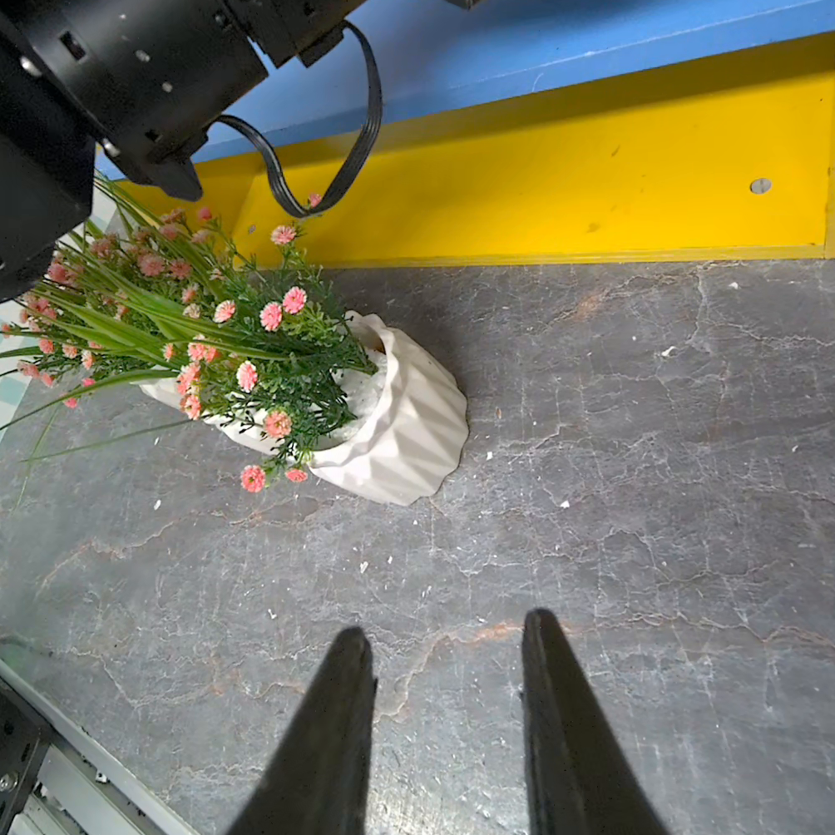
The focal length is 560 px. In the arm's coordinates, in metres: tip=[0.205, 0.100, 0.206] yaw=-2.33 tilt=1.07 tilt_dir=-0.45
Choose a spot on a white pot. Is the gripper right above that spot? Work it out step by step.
White pot: pixel (394, 463)
Where the gripper would land: (655, 693)
Gap right in the image ≈ -0.108 m
Gap up in the image ≈ 0.100 m
Image right, in the arm's axes = (cos(yaw), sin(yaw)) = (cos(-2.33), sin(-2.33)) = (-0.688, -0.725)
Image up, in the arm's axes = (-sin(yaw), cos(yaw)) = (0.725, -0.688)
Move = gap right * image right + gap up * image up = -0.108 * (-0.688, -0.725) + 0.100 * (0.725, -0.688) = (0.147, 0.009) m
Target = tip + move = (0.205, 0.100) + (0.147, 0.009) = (0.352, 0.109) m
Distance to move = sqrt(0.147^2 + 0.009^2) = 0.147 m
Lined up (within 0.02 m)? 0.147 >= 0.02, so no
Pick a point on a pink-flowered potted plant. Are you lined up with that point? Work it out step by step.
Pink-flowered potted plant: pixel (150, 308)
Where the gripper would land: (655, 693)
Gap right in the image ≈ -0.180 m
Gap up in the image ≈ 0.150 m
Image right, in the arm's axes = (cos(yaw), sin(yaw)) = (cos(-2.33), sin(-2.33)) = (-0.688, -0.725)
Image up, in the arm's axes = (-sin(yaw), cos(yaw)) = (0.725, -0.688)
Move = gap right * image right + gap up * image up = -0.180 * (-0.688, -0.725) + 0.150 * (0.725, -0.688) = (0.233, 0.027) m
Target = tip + move = (0.205, 0.100) + (0.233, 0.027) = (0.438, 0.127) m
Distance to move = sqrt(0.233^2 + 0.027^2) = 0.235 m
Lined up (within 0.02 m)? 0.235 >= 0.02, so no
